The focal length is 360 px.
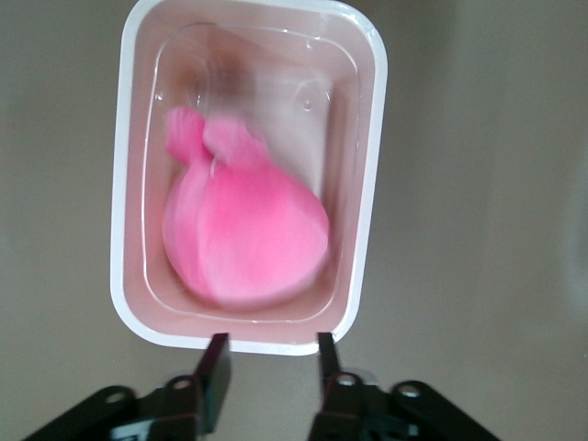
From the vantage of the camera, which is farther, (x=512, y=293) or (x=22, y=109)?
(x=512, y=293)

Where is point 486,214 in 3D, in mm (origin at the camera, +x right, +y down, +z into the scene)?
(259, -10, 482)

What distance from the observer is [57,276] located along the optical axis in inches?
18.12

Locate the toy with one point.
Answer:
[243, 230]

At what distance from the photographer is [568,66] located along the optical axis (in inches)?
18.26

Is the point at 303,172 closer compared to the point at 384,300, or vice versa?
the point at 303,172

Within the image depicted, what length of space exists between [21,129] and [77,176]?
0.281ft

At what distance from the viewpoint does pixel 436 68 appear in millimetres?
454

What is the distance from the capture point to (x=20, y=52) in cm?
42.4

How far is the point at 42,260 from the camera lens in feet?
1.498

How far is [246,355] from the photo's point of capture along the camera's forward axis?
488 millimetres

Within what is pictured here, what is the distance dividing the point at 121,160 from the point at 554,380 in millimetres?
643

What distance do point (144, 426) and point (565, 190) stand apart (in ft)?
1.881

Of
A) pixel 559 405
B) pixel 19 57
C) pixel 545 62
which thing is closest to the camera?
pixel 19 57

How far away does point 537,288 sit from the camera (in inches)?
19.69

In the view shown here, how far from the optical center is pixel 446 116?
46.3 centimetres

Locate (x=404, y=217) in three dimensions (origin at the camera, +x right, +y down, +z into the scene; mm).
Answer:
(145, -6, 476)

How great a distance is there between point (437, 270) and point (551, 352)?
0.218 m

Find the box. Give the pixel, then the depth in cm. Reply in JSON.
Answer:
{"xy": [371, 164], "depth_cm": 33.7}
